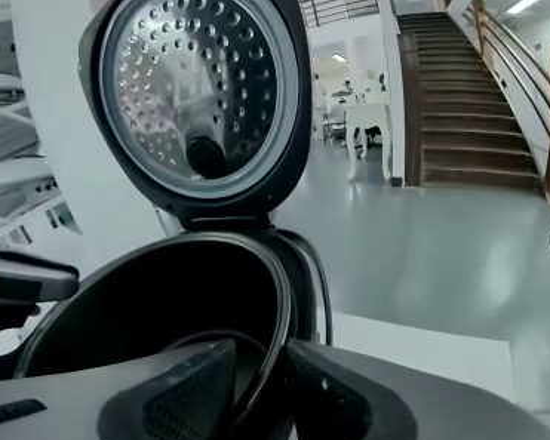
Estimate the true distance between the spot at (315, 174) and the spot at (390, 334). Round it. Reply in plain English.
Answer:
Going straight from the spot at (315, 174) to the spot at (390, 334) covers 272cm.
How far away does the spot at (409, 234) sit from the point where this was shot? Round it. Reply in plain English.
Answer:
The spot at (409, 234) sits 143cm from the camera.
distance camera the spot at (444, 351)
Round it. Reply in plain English.
Answer:
The estimated depth of the spot at (444, 351) from the camera is 23cm.
Checking: how far is the spot at (55, 295) from my camera right now? Round it. Reply in plain English.
Answer:
The picture puts the spot at (55, 295) at a depth of 14cm.
What's the camera depth reading for the spot at (390, 334)? Round it. Reply in plain English.
Answer:
The spot at (390, 334) sits 28cm from the camera.
Can you tell how far the spot at (242, 55) is from the camera? Round it. Reply in plain English.
Answer:
The distance between the lens and the spot at (242, 55) is 16cm.
